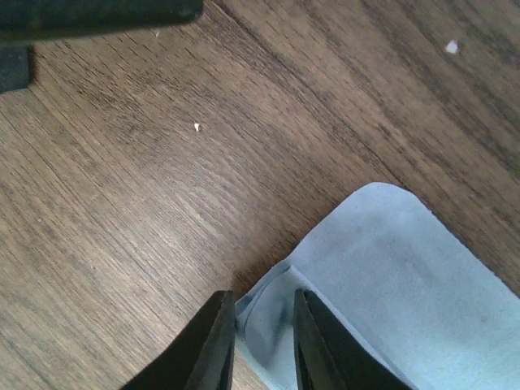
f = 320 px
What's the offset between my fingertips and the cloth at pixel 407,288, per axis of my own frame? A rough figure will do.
4 cm right, 1 cm up and 0 cm forward.
